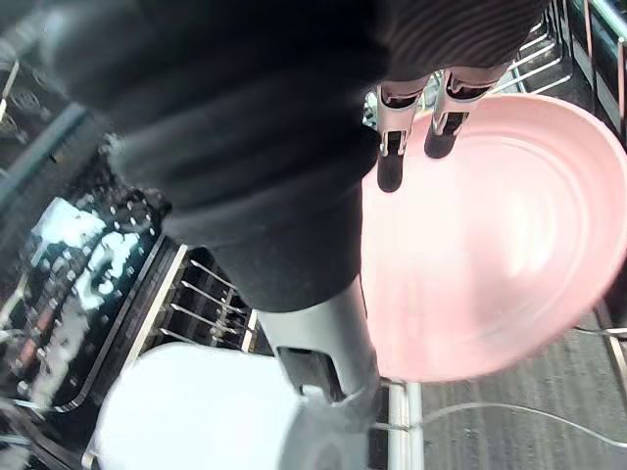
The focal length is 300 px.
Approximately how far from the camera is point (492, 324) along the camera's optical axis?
0.17 meters

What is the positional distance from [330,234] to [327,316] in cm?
2.5

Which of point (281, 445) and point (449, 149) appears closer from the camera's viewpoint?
point (281, 445)

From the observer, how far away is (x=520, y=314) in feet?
0.54

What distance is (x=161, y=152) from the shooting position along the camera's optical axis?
0.05 metres

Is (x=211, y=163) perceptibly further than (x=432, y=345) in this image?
No

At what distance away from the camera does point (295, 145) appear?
54 millimetres

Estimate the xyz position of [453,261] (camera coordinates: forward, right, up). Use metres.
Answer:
(0.208, 0.103, -0.011)

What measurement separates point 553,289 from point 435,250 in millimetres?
73

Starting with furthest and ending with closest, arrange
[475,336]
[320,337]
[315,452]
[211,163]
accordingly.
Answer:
[475,336], [315,452], [320,337], [211,163]

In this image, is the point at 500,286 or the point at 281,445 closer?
the point at 281,445

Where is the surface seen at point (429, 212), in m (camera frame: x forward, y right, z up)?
(0.230, 0.096, 0.026)

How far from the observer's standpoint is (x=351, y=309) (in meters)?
0.08

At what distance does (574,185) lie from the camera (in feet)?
0.56

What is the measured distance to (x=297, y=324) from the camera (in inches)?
2.98

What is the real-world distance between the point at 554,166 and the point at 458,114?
9.5cm

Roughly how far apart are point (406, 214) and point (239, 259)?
7.84 inches

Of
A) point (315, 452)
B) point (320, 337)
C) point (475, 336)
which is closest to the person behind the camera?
point (320, 337)

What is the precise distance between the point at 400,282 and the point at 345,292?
156 mm

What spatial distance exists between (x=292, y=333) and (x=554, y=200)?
18.9cm

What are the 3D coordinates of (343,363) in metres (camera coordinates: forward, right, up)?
(0.087, 0.011, -0.034)

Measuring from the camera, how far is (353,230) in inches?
2.49

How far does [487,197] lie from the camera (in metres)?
0.21
